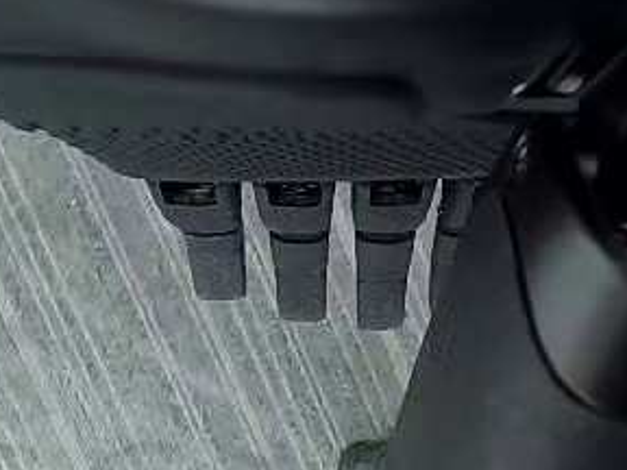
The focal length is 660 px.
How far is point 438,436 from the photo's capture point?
0.250 ft

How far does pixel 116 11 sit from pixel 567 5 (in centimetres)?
3.7

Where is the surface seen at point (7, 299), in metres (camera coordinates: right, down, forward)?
(-0.264, 0.058, 0.584)

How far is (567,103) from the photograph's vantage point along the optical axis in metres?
0.065

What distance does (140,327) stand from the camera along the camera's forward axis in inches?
23.03

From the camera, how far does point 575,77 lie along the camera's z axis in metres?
0.063

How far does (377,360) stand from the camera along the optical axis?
1.933 ft

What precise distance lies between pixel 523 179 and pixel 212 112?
33 millimetres

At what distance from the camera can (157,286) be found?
0.587 metres

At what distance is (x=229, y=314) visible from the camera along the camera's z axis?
0.588 metres

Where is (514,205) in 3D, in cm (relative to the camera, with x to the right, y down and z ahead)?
(2.1, -0.3, 6.7)

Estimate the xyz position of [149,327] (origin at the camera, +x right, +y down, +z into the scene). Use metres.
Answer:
(-0.145, 0.084, 0.585)

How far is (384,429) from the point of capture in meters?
0.586

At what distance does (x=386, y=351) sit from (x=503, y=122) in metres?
0.537

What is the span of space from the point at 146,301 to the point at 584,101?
554 millimetres

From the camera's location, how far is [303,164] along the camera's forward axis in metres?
0.085

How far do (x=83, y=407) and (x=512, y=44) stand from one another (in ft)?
1.945

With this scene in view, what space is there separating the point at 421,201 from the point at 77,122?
62 millimetres
